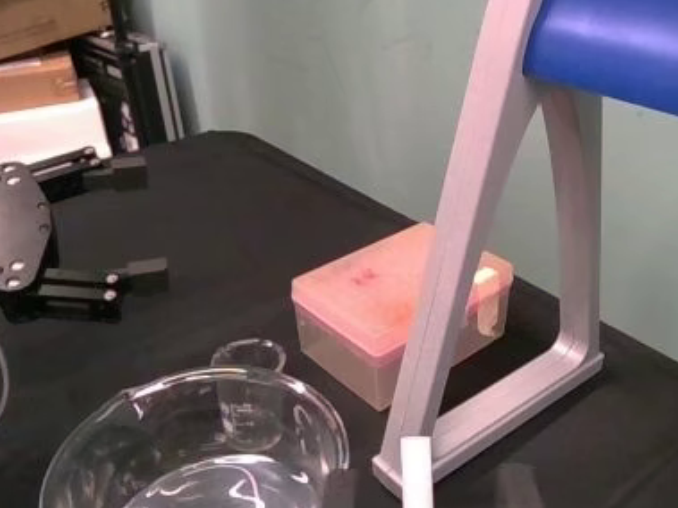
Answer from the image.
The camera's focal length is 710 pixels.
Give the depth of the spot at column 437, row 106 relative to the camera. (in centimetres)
roughly 94.2 cm
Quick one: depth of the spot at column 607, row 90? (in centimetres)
roughly 24.9 cm
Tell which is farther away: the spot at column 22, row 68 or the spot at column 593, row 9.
the spot at column 22, row 68
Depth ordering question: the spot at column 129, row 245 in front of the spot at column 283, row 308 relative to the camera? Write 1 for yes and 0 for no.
0
